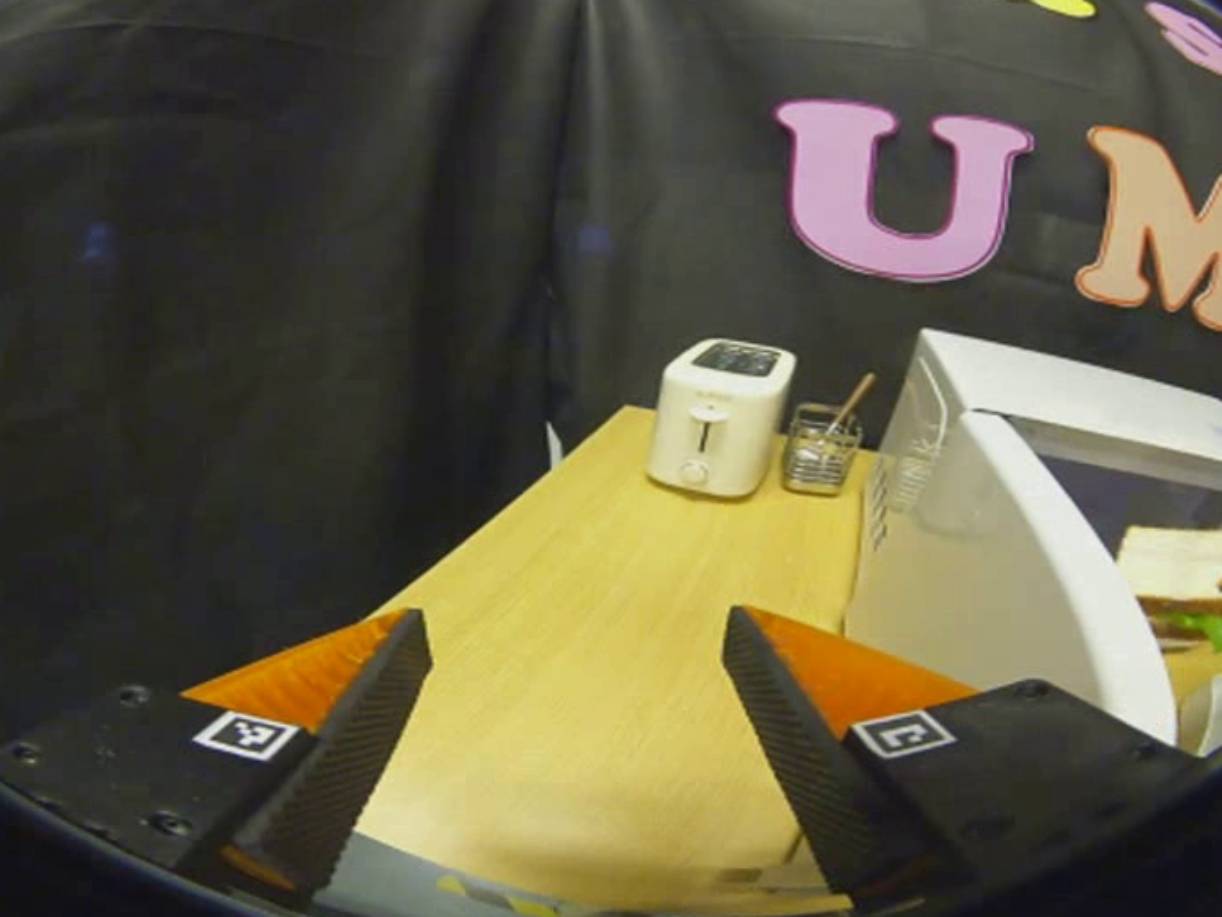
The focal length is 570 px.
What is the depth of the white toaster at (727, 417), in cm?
57.0
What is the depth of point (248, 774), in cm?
5.4
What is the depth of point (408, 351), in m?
0.605
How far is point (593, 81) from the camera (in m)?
0.669
